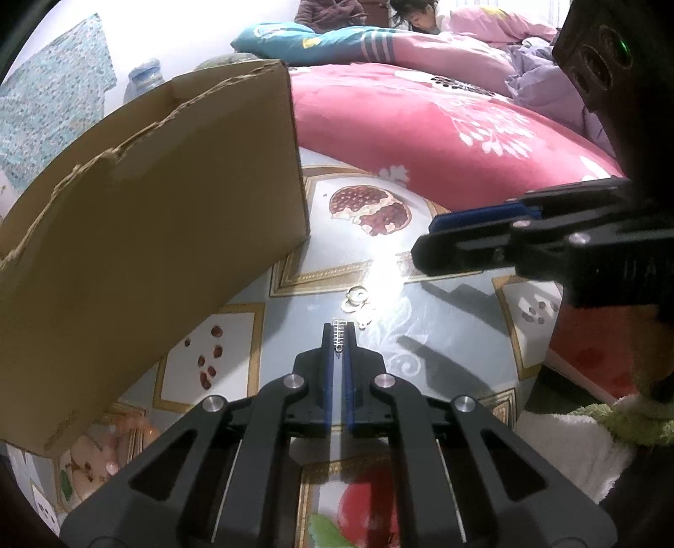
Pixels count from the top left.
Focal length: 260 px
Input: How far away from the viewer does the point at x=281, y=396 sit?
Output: 7 centimetres
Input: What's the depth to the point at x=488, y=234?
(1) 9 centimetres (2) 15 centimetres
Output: 1
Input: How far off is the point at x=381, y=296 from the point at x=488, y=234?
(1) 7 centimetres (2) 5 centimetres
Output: 1
